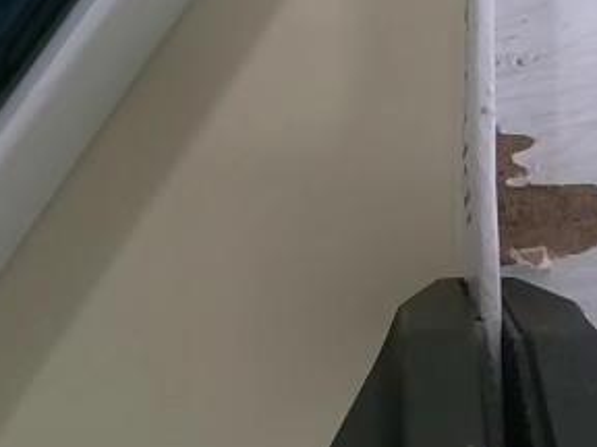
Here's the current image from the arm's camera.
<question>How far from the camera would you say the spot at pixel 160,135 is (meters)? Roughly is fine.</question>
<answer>0.12 m</answer>
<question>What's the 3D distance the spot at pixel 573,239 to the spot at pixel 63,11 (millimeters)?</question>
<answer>67 mm</answer>
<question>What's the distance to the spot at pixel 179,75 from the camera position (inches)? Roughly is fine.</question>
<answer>5 in</answer>
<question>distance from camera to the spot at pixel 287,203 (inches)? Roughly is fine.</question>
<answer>5 in</answer>
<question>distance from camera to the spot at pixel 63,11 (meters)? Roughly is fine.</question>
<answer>0.10 m</answer>
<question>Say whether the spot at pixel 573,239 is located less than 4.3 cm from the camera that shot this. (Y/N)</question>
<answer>N</answer>
